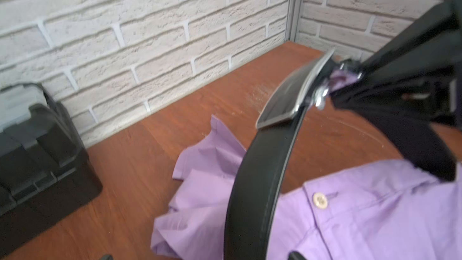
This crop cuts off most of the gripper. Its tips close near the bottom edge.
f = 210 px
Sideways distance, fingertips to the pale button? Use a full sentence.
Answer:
The left/right gap between the gripper fingers and the pale button measures 0.105 m right.
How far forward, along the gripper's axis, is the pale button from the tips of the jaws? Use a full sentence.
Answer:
The axial distance from the jaws to the pale button is 0.085 m.
